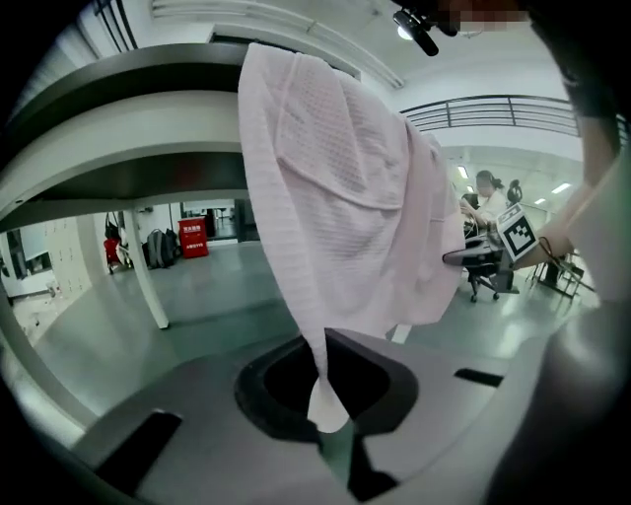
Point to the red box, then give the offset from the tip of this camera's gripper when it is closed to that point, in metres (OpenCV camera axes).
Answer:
(193, 239), offset (-1.668, -0.258, 1.542)

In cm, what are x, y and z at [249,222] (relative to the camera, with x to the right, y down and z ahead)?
(-123.7, -58.6, 254.8)

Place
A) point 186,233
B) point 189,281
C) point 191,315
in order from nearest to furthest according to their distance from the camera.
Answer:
point 191,315
point 189,281
point 186,233

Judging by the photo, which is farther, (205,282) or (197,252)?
(197,252)

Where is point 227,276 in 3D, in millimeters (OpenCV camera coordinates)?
(-792, 195, 1180)

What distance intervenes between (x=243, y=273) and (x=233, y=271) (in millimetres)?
128

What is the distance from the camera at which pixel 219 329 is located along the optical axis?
591 millimetres

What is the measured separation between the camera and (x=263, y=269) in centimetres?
135.8

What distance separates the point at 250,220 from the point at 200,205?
91.6cm

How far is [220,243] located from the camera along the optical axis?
2.337 meters

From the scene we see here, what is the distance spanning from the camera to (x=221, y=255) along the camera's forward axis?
1.760m

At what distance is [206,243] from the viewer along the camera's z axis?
70.37 inches

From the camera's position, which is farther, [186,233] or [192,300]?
[186,233]

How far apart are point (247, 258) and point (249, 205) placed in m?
1.294

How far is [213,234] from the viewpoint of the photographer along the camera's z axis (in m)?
2.357

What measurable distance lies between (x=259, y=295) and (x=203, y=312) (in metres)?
0.361

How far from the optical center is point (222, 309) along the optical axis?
2.449 ft

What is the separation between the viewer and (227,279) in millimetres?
1117
